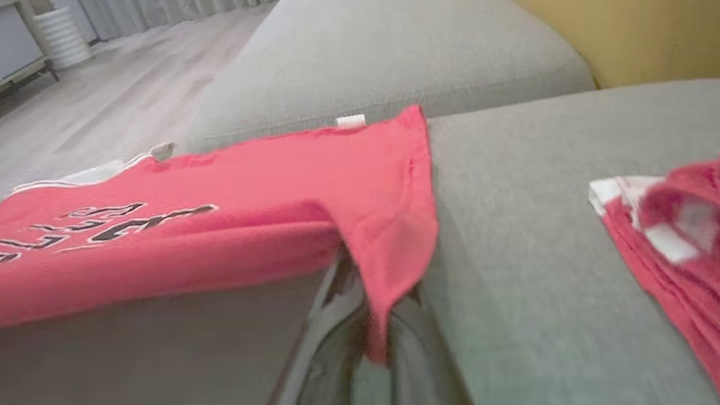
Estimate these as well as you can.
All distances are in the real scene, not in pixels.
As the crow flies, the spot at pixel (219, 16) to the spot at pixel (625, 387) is 3.747 meters.
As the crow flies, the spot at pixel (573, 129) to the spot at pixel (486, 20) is 0.389 meters.
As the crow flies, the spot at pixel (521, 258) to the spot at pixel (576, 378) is 0.063 meters.
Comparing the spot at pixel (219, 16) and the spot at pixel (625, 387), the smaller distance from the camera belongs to the spot at pixel (625, 387).
